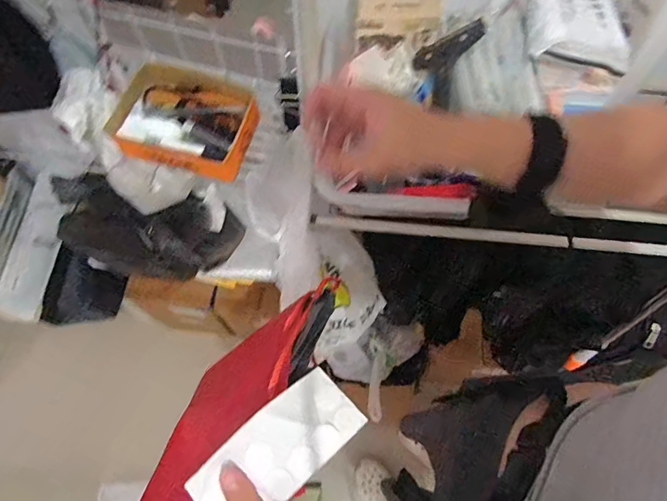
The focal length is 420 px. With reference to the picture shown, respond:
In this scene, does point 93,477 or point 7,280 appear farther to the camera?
point 93,477

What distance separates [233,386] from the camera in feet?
1.517

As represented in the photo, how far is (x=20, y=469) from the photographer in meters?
1.309

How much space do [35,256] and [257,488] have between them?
102.0 cm

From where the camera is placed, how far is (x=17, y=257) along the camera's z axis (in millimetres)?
1011

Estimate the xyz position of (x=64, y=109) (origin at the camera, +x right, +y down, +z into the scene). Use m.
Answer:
(-0.398, -0.209, 0.624)

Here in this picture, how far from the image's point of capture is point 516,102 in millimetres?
532

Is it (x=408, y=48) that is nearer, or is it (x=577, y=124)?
(x=577, y=124)

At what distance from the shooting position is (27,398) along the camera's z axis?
1.348 meters

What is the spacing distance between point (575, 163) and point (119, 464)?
5.452 feet

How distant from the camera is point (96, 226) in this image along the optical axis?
0.979 meters

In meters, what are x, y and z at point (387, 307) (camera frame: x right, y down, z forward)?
(0.108, 0.116, 0.851)

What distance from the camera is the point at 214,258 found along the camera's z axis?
0.962m

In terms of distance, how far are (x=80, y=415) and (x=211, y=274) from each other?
0.901 m

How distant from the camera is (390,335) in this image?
1179 mm

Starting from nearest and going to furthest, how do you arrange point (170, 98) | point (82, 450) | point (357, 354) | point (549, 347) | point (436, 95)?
point (436, 95), point (170, 98), point (549, 347), point (357, 354), point (82, 450)

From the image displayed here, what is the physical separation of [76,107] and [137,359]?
1.131 m

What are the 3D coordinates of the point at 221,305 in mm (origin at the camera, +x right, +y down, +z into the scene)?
(-324, 159, 1218)

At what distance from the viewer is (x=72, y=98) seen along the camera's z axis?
620mm

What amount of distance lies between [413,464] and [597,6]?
1.204 m

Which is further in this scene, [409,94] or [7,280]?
[7,280]

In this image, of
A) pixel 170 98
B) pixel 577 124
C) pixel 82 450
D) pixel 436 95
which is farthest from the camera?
pixel 82 450

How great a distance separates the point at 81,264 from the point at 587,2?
3.484 feet
